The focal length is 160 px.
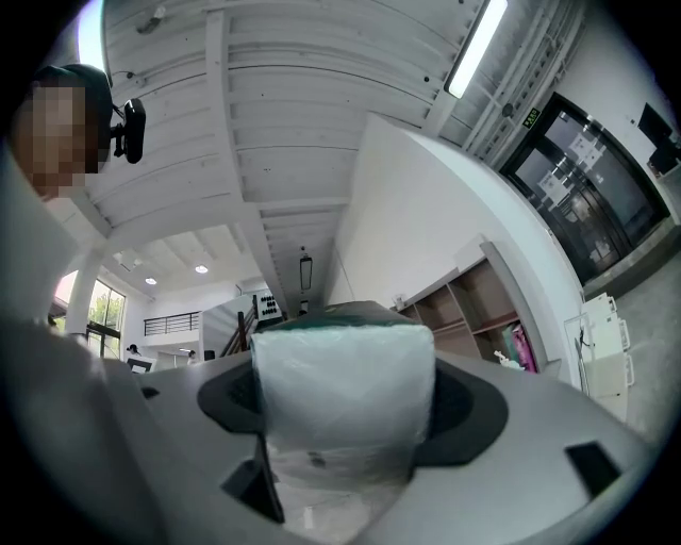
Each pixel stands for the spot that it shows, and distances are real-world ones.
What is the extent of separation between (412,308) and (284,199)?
1680 mm

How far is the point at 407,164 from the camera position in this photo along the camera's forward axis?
973 millimetres

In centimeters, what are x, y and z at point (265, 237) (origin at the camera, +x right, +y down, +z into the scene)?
(-111.1, -47.6, 211.1)

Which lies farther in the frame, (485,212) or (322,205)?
(322,205)

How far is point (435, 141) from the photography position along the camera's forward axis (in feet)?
3.76

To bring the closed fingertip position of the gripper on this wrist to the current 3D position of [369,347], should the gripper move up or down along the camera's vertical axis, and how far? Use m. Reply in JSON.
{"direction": "up", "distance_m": 0.023}

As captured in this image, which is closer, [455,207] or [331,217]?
[455,207]

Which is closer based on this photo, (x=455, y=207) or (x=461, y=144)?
(x=455, y=207)

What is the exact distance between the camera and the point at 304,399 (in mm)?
56

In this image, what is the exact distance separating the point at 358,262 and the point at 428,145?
1.45 m

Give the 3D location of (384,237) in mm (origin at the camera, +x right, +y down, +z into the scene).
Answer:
(365, -305, 1412)

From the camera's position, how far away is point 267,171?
1455mm

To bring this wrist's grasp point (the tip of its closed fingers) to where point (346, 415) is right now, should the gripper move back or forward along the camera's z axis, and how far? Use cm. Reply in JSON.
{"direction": "back", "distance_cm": 5.1}

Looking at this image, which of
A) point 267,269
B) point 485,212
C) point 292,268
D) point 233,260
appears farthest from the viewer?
point 233,260

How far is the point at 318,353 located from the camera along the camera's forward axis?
5.8 centimetres

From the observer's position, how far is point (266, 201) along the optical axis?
157.4cm

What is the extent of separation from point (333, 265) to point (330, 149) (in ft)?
6.68

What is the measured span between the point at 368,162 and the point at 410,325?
1748 mm

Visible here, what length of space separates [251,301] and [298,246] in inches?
209.59

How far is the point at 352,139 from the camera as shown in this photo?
4.647 feet

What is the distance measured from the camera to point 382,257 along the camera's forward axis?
1499 mm

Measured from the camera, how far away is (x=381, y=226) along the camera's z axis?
4.666 feet

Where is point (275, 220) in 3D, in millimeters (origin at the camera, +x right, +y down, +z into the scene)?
(-964, -707, 2083)

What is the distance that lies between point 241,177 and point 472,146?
2.93 metres

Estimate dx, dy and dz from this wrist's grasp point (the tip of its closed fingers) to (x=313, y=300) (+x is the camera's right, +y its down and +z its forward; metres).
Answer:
(-1.008, 0.904, 5.066)

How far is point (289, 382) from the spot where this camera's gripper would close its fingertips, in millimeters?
53

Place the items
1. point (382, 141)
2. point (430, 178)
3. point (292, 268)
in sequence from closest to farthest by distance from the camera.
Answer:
point (430, 178)
point (382, 141)
point (292, 268)
